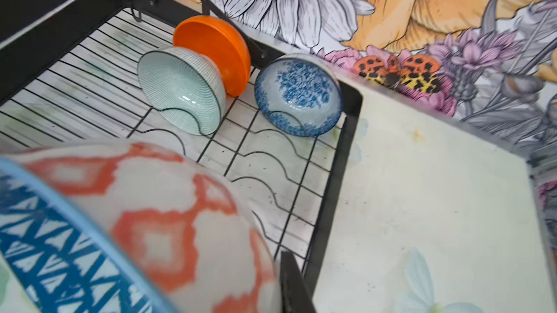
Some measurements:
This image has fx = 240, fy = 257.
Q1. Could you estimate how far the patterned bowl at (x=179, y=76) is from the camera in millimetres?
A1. 308 mm

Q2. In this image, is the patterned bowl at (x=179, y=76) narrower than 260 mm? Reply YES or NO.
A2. YES

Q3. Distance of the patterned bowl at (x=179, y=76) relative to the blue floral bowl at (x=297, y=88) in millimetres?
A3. 164 mm

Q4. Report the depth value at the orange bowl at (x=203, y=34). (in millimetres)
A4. 308 mm

